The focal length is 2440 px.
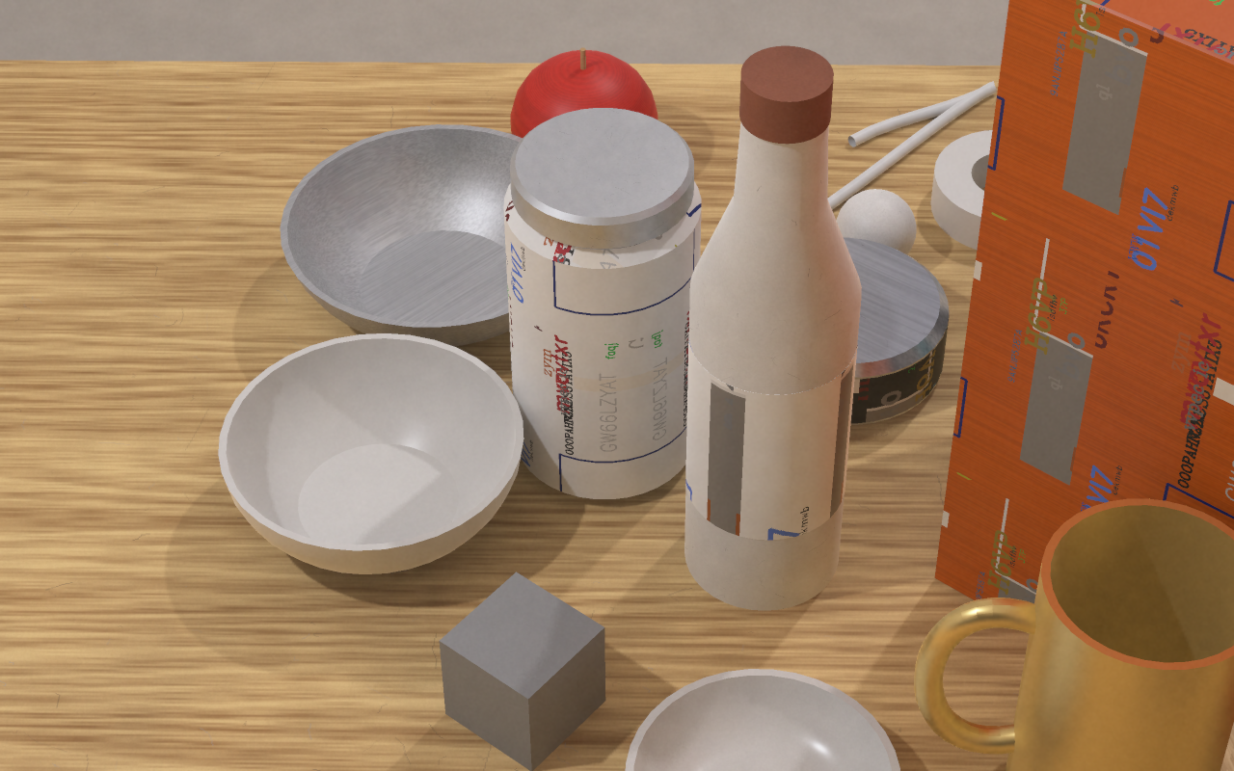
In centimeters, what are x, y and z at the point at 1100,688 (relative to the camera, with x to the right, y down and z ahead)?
(15.4, 9.6, 77.6)

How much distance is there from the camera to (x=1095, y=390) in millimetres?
823

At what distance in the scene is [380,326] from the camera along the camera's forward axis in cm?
98.9

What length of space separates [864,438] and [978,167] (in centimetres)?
16.8

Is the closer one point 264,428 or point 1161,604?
point 1161,604

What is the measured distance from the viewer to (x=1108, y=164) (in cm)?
76.2

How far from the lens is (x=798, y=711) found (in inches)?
34.55

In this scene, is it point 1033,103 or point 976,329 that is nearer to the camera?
point 1033,103

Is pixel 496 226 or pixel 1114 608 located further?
pixel 496 226

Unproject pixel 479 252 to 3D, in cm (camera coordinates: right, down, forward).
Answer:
(-6.0, -5.9, 107.1)

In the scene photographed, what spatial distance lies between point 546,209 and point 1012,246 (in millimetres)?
169

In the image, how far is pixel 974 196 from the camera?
1073 millimetres

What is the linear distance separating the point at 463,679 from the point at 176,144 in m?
0.37

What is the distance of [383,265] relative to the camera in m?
1.06

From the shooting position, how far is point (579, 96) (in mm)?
1063

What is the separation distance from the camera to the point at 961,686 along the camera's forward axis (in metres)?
0.90

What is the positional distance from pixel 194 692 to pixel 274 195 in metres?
0.29
